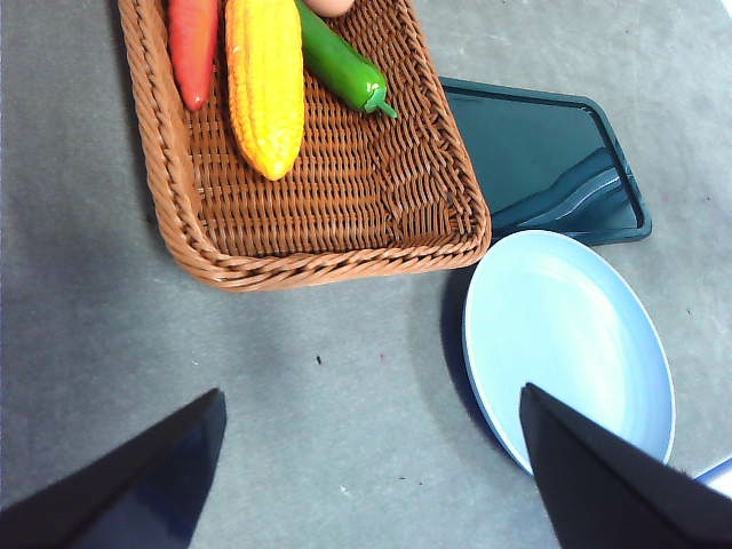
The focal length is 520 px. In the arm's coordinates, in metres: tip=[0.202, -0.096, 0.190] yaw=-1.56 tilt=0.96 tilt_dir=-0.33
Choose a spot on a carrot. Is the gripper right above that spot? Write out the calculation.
Carrot: at (192, 45)
Going straight down, the gripper lands at: (225, 493)
Gap right in the picture ≈ -0.064 m
Gap up in the picture ≈ 0.239 m
Picture right, in the arm's axes = (cos(yaw), sin(yaw)) = (cos(-1.56), sin(-1.56)) = (0.011, -1.000)
Picture up, in the arm's axes = (-sin(yaw), cos(yaw)) = (1.000, 0.011)
Move = gap right × picture right + gap up × picture up = -0.064 × (0.011, -1.000) + 0.239 × (1.000, 0.011) = (0.238, 0.067) m
Goal = tip + move = (0.202, -0.096) + (0.238, 0.067) = (0.440, -0.029) m
Length of the move = √(0.238² + 0.067²) = 0.247 m
Lined up (within 0.02 m)? 0.247 ≥ 0.02, so no
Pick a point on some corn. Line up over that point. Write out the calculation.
Corn: at (265, 80)
Going straight down, the gripper lands at: (225, 493)
Gap right in the picture ≈ -0.022 m, ignoring height (the point only appears right of the landing spot because of the viewpoint)
Gap up in the picture ≈ 0.212 m
Picture right, in the arm's axes = (cos(yaw), sin(yaw)) = (cos(-1.56), sin(-1.56)) = (0.011, -1.000)
Picture up, in the arm's axes = (-sin(yaw), cos(yaw)) = (1.000, 0.011)
Move = gap right × picture right + gap up × picture up = -0.022 × (0.011, -1.000) + 0.212 × (1.000, 0.011) = (0.212, 0.024) m
Goal = tip + move = (0.202, -0.096) + (0.212, 0.024) = (0.414, -0.072) m
Length of the move = √(0.212² + 0.024²) = 0.213 m
Lined up already (within 0.02 m)? 0.213 ≥ 0.02, so no
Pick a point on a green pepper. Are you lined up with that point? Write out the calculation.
Green pepper: at (340, 64)
Going straight down, the gripper lands at: (225, 493)
Gap right in the picture ≈ 0.028 m
Gap up in the picture ≈ 0.268 m
Picture right, in the arm's axes = (cos(yaw), sin(yaw)) = (cos(-1.56), sin(-1.56)) = (0.011, -1.000)
Picture up, in the arm's axes = (-sin(yaw), cos(yaw)) = (1.000, 0.011)
Move = gap right × picture right + gap up × picture up = 0.028 × (0.011, -1.000) + 0.268 × (1.000, 0.011) = (0.268, -0.025) m
Goal = tip + move = (0.202, -0.096) + (0.268, -0.025) = (0.470, -0.121) m
Length of the move = √(0.268² + (-0.025)²) = 0.269 m
Lined up (within 0.02 m)? 0.269 ≥ 0.02, so no
